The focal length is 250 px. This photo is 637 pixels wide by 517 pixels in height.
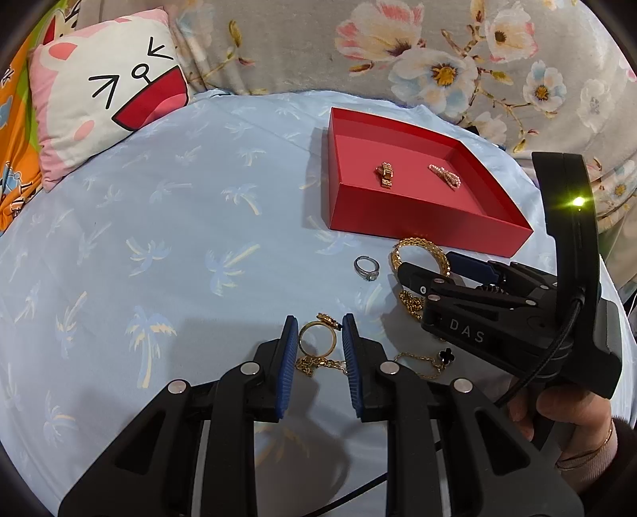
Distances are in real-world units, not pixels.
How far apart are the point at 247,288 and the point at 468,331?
5.52 inches

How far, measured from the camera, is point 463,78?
15.30 inches

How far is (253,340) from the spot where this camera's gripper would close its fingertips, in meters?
0.05

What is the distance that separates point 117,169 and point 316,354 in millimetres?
356

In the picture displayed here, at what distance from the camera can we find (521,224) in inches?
8.84

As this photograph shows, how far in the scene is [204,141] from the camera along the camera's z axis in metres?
0.30

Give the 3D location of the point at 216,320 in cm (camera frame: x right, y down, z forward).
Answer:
(-6.7, 4.1, 14.7)

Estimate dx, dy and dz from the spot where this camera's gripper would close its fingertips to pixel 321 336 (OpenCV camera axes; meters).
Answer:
(0.002, 0.015, 0.022)

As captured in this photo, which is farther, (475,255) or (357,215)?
(475,255)

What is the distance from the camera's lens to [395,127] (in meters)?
0.35

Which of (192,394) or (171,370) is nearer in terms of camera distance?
(192,394)

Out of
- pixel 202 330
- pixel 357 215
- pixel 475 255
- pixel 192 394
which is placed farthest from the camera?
pixel 475 255

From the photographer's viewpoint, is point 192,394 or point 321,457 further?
point 321,457

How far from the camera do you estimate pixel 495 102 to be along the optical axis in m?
0.41

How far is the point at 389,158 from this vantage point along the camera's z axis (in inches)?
13.37

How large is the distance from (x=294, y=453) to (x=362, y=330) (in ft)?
0.30

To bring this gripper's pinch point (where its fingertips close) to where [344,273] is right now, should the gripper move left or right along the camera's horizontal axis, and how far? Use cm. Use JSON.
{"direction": "right", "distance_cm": 2.0}

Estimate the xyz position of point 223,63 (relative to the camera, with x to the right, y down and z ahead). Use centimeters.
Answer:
(-21.7, -44.5, 39.5)

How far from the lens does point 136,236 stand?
178mm

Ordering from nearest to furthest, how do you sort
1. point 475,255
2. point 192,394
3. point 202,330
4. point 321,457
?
point 192,394 < point 321,457 < point 202,330 < point 475,255

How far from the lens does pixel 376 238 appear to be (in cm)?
22.0

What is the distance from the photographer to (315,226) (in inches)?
8.62

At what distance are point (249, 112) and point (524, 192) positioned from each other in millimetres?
625

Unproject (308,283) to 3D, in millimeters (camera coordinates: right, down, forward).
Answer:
(-7, 18, 177)

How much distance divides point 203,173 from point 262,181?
0.07 metres

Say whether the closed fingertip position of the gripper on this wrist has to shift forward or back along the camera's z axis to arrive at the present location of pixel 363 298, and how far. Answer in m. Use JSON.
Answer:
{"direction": "forward", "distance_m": 0.046}

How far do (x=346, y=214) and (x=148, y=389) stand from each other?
7.80 inches
